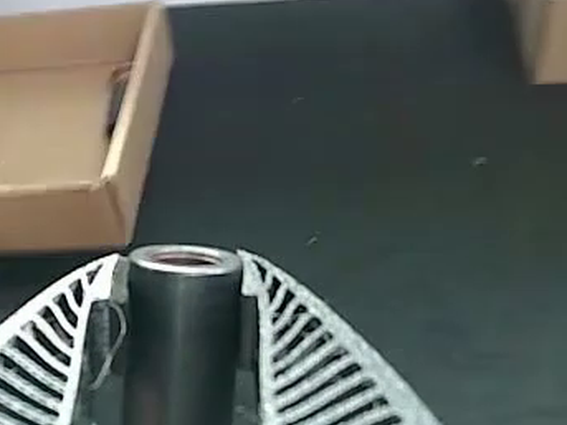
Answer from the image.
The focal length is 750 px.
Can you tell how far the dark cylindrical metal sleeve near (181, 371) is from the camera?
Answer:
121 millimeters or so.
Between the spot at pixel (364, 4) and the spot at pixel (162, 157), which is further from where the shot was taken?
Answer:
the spot at pixel (364, 4)
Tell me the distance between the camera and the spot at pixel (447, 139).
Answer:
Looks like 387 millimeters.
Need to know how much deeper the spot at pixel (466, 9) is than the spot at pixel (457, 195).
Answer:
Looks like 130 millimeters.
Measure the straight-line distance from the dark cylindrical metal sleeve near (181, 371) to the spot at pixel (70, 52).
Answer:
They're about 375 millimeters apart.
